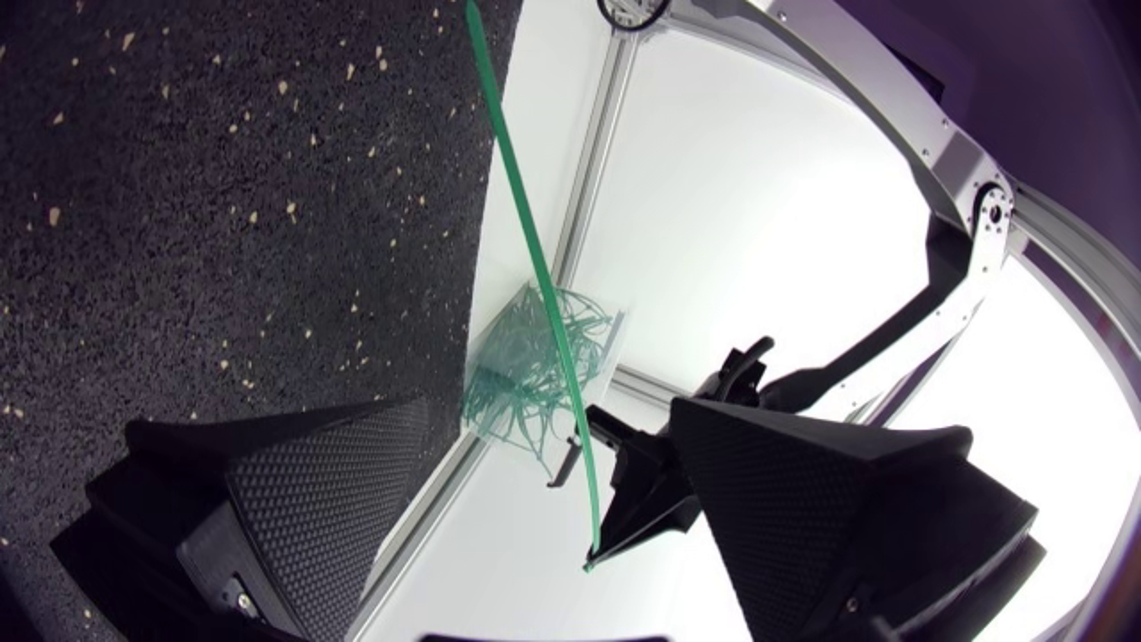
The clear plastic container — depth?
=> 48.5 cm
